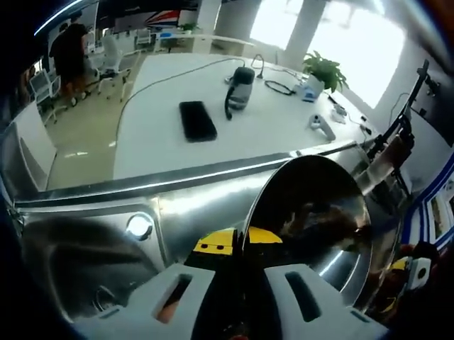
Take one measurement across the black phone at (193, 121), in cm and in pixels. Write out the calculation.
Real span ~ 7.3 cm
Edge pixels: (182, 123), (210, 118)
Span in the image = sqrt((210 - 182)**2 + (123 - 118)**2) = 28 px
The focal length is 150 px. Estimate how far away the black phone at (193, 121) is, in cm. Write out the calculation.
Depth = focal length * real span / span in the image = 150 * 7.3 / 28 = 39.1 cm
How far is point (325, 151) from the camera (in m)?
0.348
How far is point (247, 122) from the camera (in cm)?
43.3
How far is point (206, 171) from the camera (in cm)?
22.8
